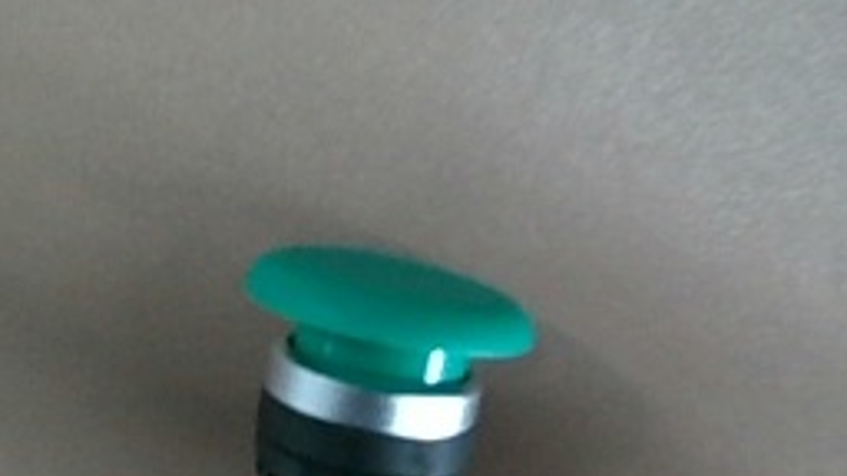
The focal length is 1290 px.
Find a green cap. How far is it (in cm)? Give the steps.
Location: (385, 318)
Opposite edges: (251, 295), (524, 350)
Span in pixels = √((524 − 251)² + (350 − 295)²) = 278 px
Physical span ≈ 3.6 cm
Distance = focal length × physical span / span in pixels = 1290 × 3.6 / 278 = 16.7 cm
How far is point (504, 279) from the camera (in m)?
0.186
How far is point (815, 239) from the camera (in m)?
0.182
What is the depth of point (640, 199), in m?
0.183
